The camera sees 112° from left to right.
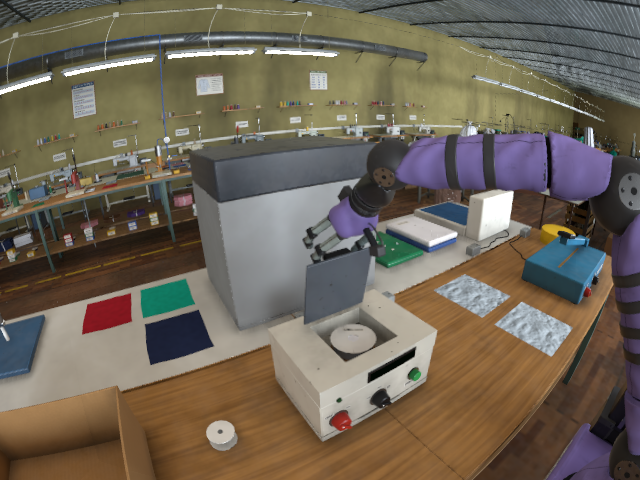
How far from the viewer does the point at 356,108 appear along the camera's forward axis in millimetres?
8526

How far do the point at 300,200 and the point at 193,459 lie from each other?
0.712 metres

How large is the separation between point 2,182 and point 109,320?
7.032 meters

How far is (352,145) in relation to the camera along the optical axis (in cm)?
95.0

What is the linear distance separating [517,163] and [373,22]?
9.798 meters

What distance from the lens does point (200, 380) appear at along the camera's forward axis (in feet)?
2.462

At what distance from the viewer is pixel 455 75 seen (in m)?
10.171

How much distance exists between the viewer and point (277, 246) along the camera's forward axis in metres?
0.924

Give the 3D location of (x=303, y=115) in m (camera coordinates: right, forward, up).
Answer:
(-0.405, 7.614, 3.052)

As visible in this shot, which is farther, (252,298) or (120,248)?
(120,248)

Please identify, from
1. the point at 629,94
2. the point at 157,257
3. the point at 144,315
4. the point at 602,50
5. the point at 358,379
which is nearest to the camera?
the point at 358,379

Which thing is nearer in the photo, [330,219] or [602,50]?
[330,219]

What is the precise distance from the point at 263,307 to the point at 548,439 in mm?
1634

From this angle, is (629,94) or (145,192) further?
(629,94)

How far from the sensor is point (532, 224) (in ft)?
13.491

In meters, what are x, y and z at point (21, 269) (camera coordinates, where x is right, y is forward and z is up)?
(-4.177, 3.211, -0.413)

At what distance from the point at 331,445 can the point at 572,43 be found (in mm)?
10372

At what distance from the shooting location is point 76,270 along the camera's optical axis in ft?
10.511

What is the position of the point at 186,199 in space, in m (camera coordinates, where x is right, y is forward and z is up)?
(-2.004, 4.604, 0.608)

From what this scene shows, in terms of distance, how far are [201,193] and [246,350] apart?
502mm

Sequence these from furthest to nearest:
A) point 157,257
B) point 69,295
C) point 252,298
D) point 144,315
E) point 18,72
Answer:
point 18,72
point 157,257
point 69,295
point 144,315
point 252,298

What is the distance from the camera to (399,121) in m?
9.464

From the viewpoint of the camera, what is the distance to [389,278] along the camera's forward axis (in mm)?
1219
